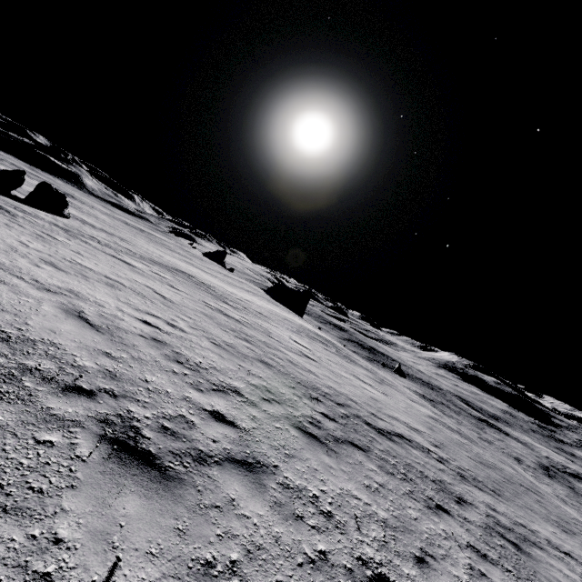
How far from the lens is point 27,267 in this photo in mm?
7723

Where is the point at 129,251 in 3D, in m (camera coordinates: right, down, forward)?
(-12.90, -3.16, 23.25)

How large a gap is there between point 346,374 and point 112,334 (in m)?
14.3

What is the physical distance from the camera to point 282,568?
3.19 m

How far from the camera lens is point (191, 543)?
116 inches

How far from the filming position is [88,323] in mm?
6320

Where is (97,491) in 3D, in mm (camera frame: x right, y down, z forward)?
(-1960, 2034, 2951)

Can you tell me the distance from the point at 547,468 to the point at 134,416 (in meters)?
104

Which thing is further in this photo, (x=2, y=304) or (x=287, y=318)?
(x=287, y=318)

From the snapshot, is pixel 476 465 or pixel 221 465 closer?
pixel 221 465

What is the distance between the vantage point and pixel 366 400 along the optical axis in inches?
532

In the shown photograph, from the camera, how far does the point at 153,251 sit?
3694 cm

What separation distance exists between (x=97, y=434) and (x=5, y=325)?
283 centimetres

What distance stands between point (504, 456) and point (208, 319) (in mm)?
76592

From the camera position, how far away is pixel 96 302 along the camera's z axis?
7.78 m

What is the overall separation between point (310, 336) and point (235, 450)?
23306mm

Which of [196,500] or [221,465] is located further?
[221,465]

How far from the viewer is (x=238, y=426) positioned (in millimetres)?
5488

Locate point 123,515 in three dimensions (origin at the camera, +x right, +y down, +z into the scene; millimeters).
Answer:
(-1649, 2203, 2859)

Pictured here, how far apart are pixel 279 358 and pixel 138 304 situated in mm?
5709

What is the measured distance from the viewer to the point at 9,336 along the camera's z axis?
179 inches

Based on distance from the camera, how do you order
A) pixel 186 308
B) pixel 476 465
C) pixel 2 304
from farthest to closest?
1. pixel 476 465
2. pixel 186 308
3. pixel 2 304

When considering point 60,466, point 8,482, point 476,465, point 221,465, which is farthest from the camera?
point 476,465
